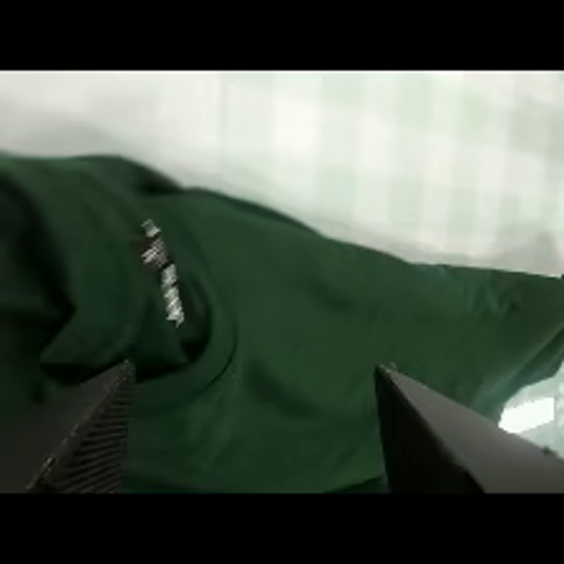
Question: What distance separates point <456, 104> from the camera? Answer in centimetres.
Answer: About 48.0 centimetres

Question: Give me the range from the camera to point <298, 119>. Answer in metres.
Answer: About 0.377 metres

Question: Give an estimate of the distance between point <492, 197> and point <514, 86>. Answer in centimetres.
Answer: About 9.9 centimetres

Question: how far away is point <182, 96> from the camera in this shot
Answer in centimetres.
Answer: About 32.3 centimetres

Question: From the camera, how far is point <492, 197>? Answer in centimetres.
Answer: About 53.1 centimetres

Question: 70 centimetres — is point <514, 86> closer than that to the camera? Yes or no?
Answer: Yes

